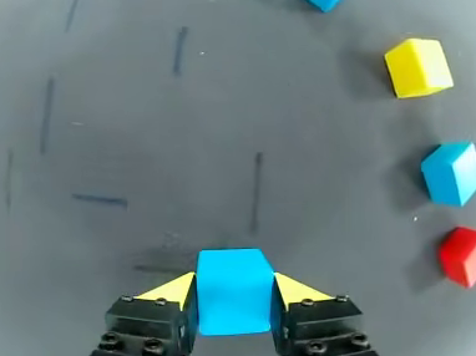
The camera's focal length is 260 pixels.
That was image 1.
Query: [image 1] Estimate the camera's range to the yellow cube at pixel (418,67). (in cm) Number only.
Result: 11.3
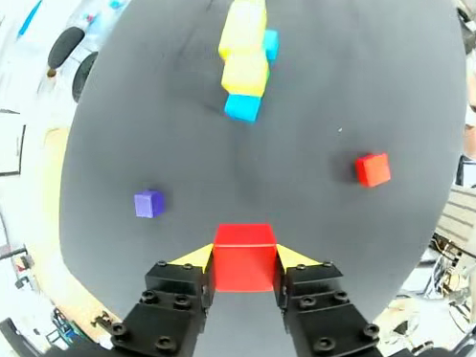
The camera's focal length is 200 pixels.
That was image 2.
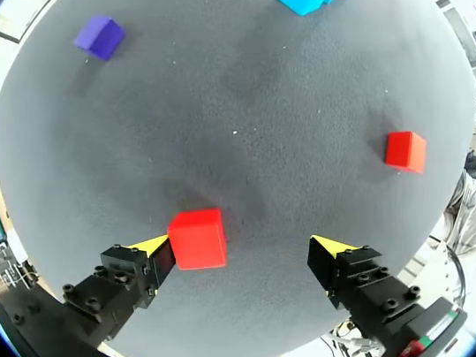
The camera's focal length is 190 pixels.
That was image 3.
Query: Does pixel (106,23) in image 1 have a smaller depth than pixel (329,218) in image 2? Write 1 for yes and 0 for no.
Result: 1
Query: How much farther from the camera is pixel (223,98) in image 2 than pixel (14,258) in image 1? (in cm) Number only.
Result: 10.8
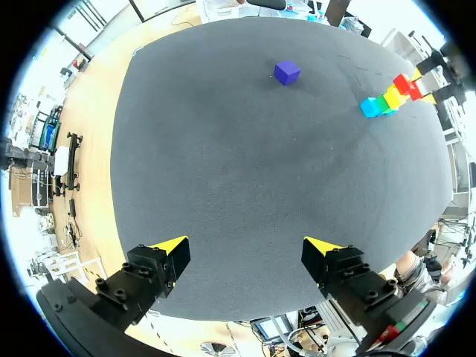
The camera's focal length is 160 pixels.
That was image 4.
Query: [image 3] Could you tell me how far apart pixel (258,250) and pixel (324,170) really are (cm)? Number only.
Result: 7.8
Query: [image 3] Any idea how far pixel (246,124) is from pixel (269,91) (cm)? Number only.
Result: 3.0
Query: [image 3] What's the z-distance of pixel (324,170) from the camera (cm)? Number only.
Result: 12.8
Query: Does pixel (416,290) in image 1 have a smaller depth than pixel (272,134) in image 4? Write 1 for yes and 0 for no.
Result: 1
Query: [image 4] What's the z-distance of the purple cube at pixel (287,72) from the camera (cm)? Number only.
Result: 19.6
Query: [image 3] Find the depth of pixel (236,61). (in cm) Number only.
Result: 11.4
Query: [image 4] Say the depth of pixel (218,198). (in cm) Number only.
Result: 21.6
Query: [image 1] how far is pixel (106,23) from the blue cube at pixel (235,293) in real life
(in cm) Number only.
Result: 17.0
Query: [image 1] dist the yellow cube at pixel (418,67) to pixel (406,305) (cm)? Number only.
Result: 16.1
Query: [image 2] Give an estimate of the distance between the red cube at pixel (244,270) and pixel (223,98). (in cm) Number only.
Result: 20.3
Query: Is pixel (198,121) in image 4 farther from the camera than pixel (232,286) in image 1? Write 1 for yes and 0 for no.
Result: 1
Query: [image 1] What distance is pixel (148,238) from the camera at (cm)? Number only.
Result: 13.6
